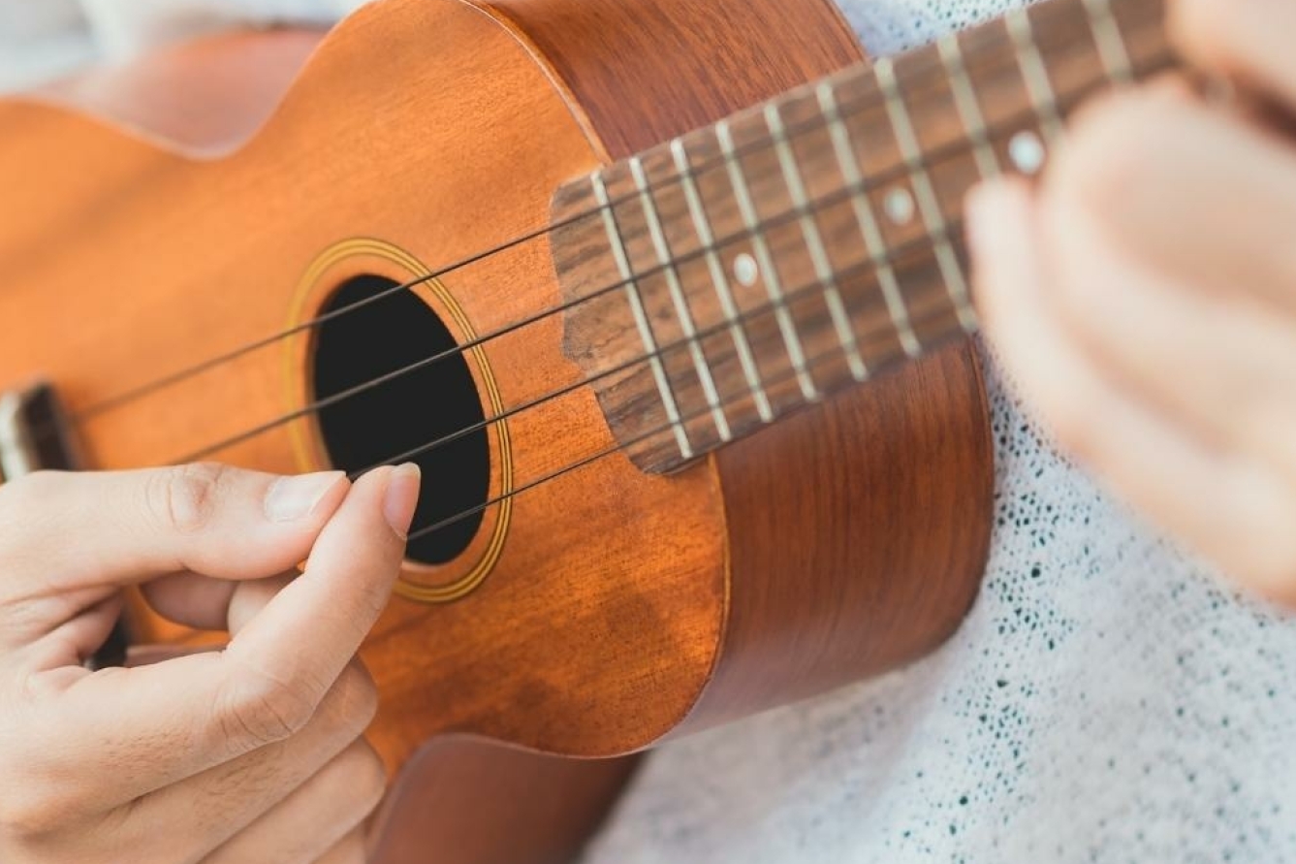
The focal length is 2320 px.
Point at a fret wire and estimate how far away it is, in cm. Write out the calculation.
Pixel: (642, 314)
Opposite edges: (594, 173), (686, 456)
Apparent span = sqrt((686 - 594)^2 + (456 - 173)^2) = 298 px
Actual span: about 4.0 cm
Distance from the camera = focal length * actual span / apparent span = 2320 * 4.0 / 298 = 31.1 cm
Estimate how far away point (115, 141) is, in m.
0.424
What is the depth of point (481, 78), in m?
0.345
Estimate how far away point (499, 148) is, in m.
0.343
